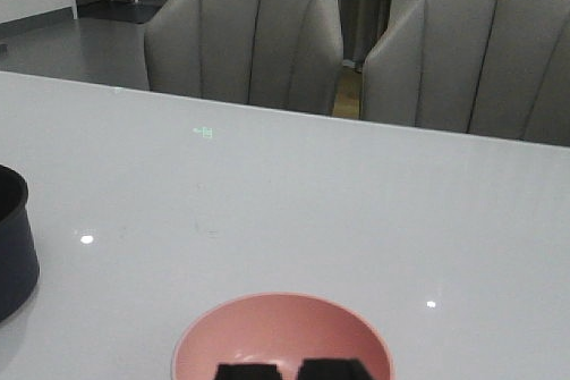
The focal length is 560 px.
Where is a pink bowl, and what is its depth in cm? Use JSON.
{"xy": [281, 329], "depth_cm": 40.3}
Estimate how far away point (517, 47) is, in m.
1.175
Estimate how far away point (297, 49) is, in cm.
129.9
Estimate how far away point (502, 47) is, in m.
1.191
